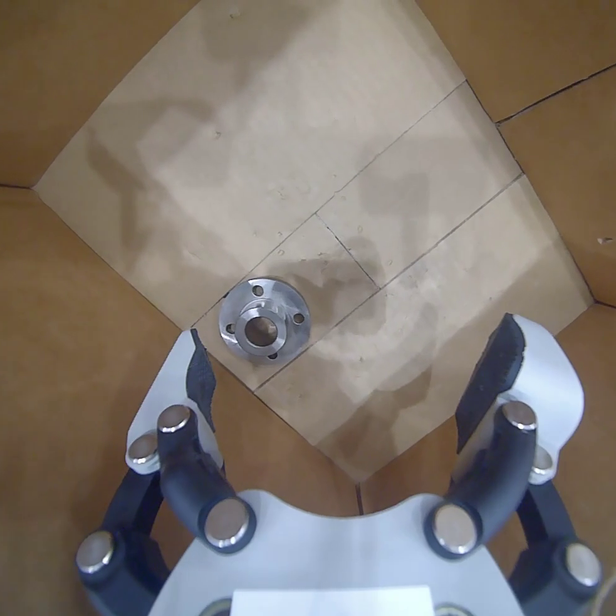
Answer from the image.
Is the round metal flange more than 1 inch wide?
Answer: Yes.
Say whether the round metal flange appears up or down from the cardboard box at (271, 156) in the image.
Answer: Down.
